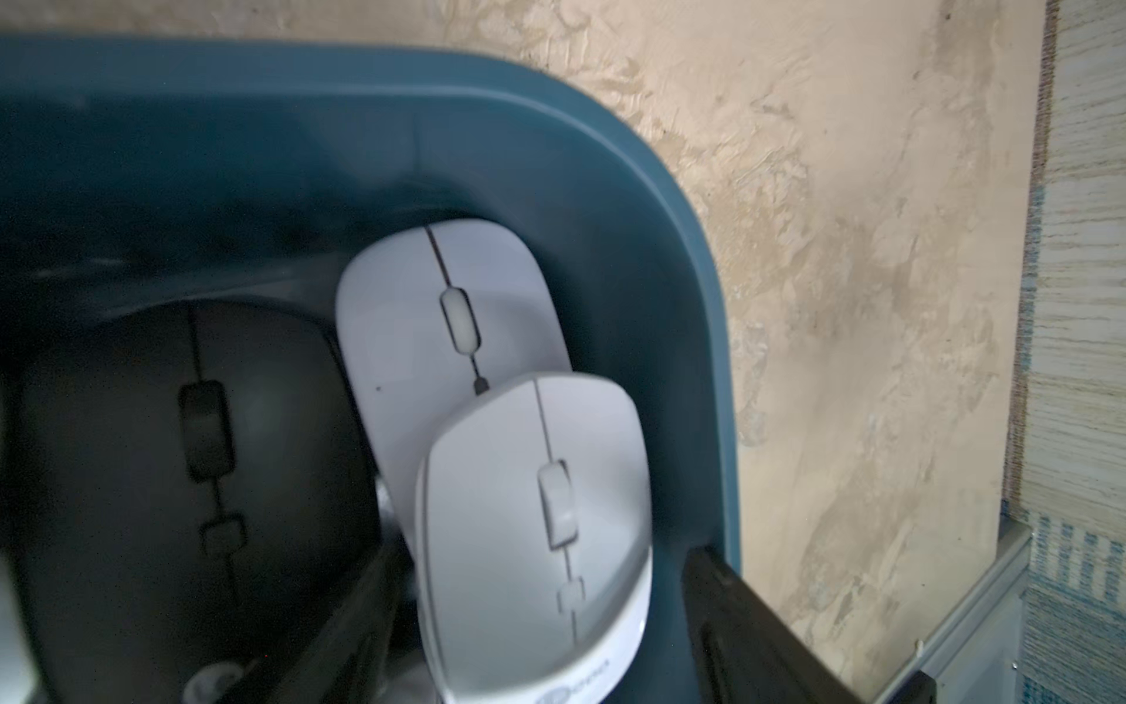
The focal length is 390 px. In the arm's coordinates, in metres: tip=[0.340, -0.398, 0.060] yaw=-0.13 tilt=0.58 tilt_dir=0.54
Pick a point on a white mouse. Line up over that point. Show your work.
White mouse: pixel (447, 324)
Spot straight below the gripper: (544, 564)
Gap right in the image ≈ -0.018 m
Gap up in the image ≈ 0.054 m
Image right, in the arm's axes = (cos(yaw), sin(yaw)) = (cos(-0.13), sin(-0.13)) = (0.992, -0.130)
Image up, in the arm's axes = (-sin(yaw), cos(yaw)) = (0.130, 0.992)
Move = gap right × image right + gap up × image up = -0.018 × (0.992, -0.130) + 0.054 × (0.130, 0.992) = (-0.011, 0.056) m
New position = tip + move = (0.340, -0.398) + (-0.011, 0.056) = (0.329, -0.342) m
Distance to move = √((-0.011)² + 0.056²) = 0.057 m
Lined up already (within 0.02 m)? 0.057 ≥ 0.02, so no
